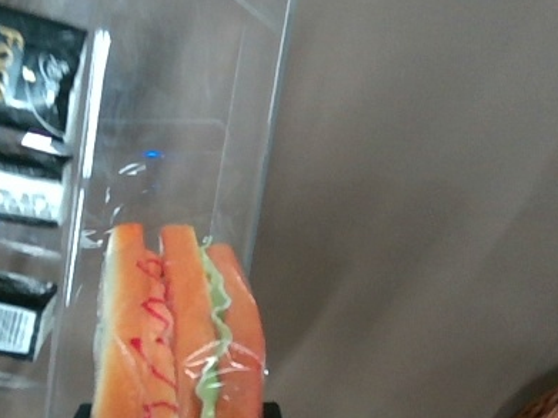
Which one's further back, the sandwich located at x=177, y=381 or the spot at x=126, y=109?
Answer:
spot at x=126, y=109
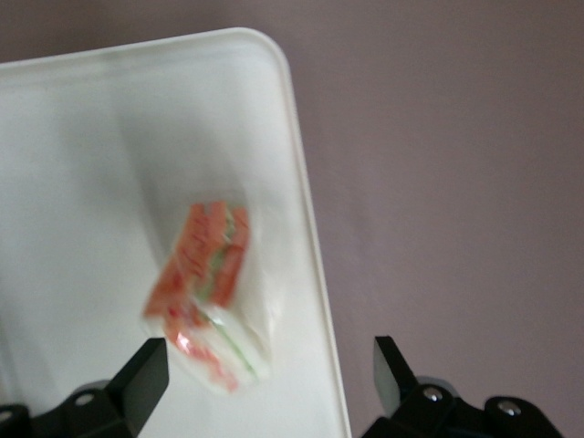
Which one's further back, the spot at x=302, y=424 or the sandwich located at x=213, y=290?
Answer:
spot at x=302, y=424
